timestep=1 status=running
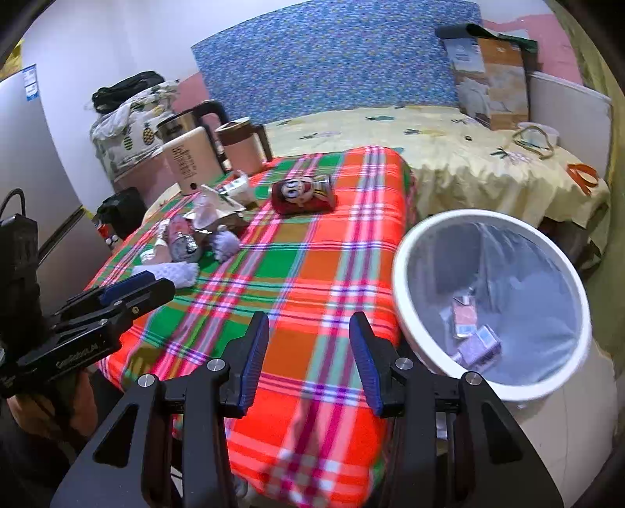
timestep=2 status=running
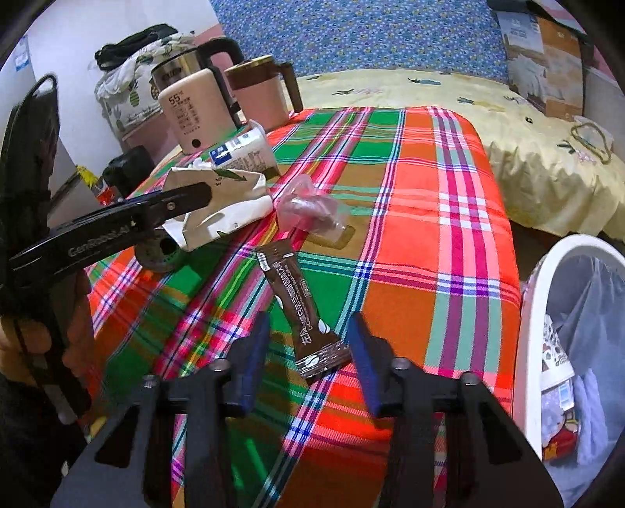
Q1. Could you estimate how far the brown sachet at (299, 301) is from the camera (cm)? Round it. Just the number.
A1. 13

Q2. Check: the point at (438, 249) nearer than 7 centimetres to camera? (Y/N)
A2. N

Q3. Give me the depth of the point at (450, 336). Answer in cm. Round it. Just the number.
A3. 11

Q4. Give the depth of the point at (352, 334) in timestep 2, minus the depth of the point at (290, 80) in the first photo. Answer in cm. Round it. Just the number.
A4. -112

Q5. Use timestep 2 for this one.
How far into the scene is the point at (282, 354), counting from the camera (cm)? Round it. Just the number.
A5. 13

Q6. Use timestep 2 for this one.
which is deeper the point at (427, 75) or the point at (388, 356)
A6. point at (427, 75)

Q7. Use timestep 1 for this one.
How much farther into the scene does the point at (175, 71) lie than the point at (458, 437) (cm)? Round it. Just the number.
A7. 104

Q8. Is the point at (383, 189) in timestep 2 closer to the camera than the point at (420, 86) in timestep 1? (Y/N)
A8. Y

